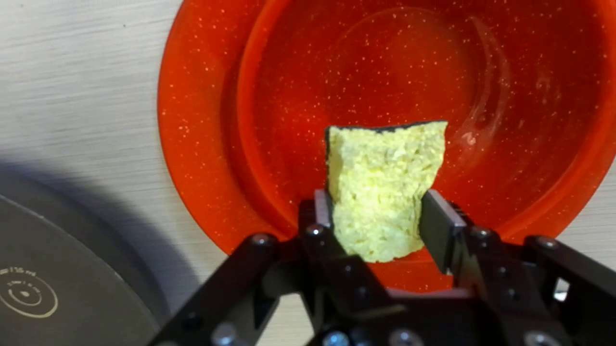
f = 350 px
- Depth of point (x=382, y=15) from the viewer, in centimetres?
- 18.7cm.
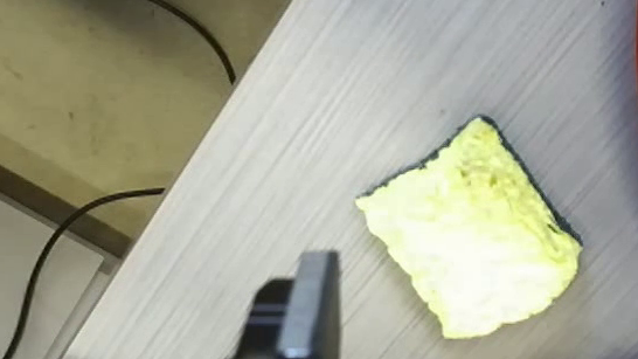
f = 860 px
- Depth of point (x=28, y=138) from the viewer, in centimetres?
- 134.6cm.
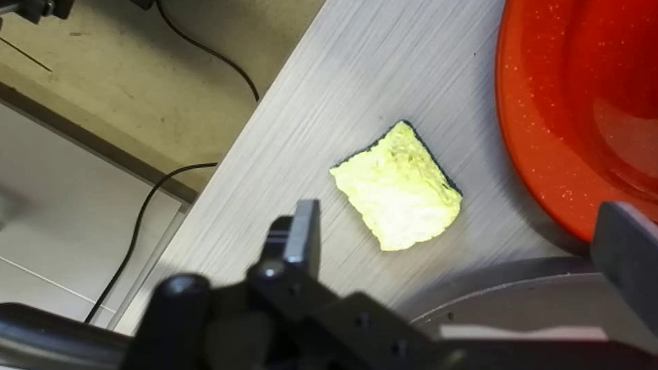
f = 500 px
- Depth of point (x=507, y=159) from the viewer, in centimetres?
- 28.6cm.
